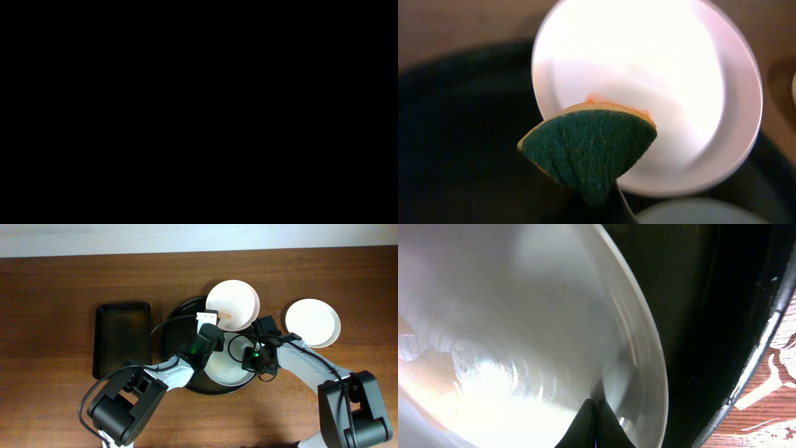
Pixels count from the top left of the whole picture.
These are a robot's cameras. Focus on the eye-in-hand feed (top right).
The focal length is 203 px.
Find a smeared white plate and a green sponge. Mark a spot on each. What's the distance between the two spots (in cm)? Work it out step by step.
Smeared white plate: pixel (647, 81), depth ≈ 19.1 cm
Green sponge: pixel (591, 146), depth ≈ 7.5 cm
Offset across the image ≈ 6.5 cm
Depth offset = 19.1 - 7.5 = 11.6 cm
Distance = sqrt(offset across the image^2 + depth offset^2) = sqrt(6.5^2 + 11.6^2) = 13.3 cm
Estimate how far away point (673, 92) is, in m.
0.188
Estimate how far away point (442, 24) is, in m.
0.195
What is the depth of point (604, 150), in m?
0.075
